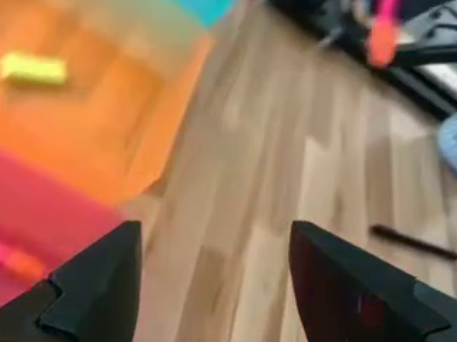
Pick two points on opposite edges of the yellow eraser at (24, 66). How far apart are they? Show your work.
Real span ~ 5.0 cm
Opposite edges: (0, 65), (65, 70)
Apparent span = sqrt((65 - 0)**2 + (70 - 65)**2) = 65 px
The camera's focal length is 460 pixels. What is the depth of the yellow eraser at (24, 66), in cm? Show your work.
Depth = focal length * real span / apparent span = 460 * 5.0 / 65 = 35.4 cm
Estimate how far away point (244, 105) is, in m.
0.49
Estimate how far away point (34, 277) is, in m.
0.30
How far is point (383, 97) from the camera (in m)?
0.65
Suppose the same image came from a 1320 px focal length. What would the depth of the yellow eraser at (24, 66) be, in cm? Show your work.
Depth = focal length * real span / apparent span = 1320 * 5.0 / 65 = 101.5 cm
